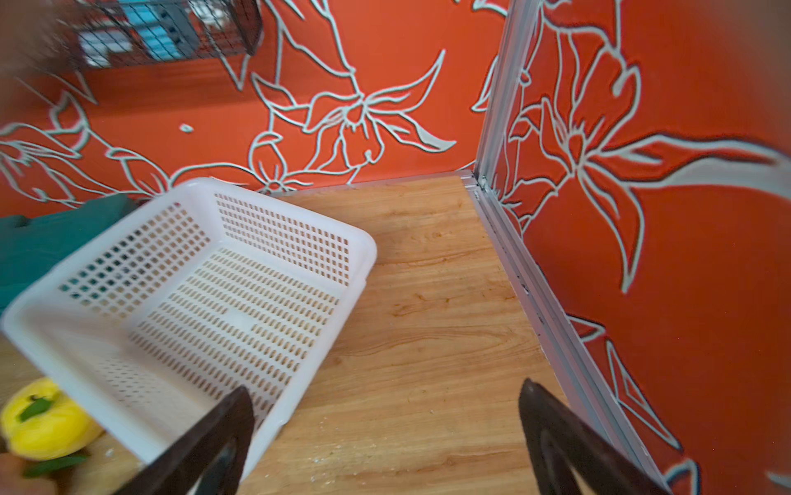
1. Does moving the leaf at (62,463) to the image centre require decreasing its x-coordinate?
no
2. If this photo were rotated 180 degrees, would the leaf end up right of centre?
yes
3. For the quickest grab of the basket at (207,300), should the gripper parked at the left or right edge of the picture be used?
left
